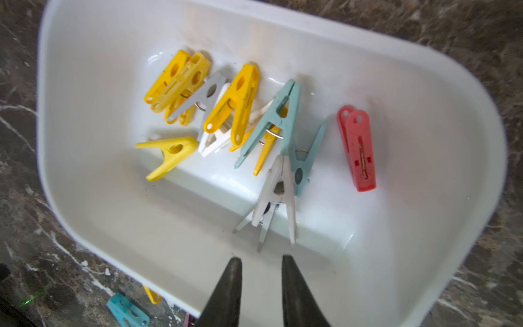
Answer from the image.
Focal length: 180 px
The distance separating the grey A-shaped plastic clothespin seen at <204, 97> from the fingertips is 4.6 inches.
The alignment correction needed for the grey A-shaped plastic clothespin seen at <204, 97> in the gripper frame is 1.8 inches left and 2.6 inches up.
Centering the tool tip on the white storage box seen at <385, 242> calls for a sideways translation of 3.1 inches right.
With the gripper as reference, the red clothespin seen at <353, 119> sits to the right.
